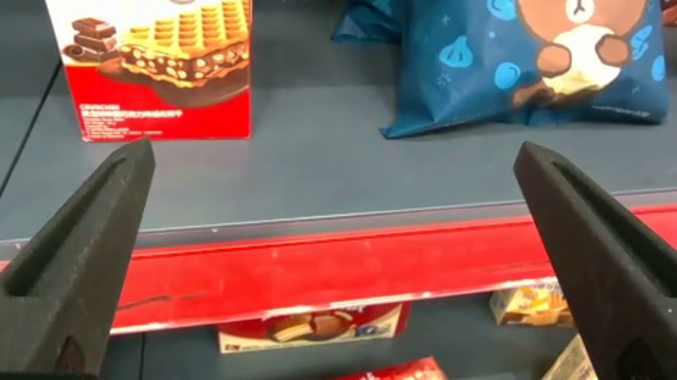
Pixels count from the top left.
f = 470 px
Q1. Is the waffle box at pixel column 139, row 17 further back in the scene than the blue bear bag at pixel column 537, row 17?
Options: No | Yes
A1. No

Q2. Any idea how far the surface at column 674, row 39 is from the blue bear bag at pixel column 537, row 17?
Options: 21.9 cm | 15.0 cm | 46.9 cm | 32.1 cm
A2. 32.1 cm

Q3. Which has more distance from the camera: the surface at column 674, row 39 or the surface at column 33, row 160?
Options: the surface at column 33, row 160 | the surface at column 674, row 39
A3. the surface at column 674, row 39

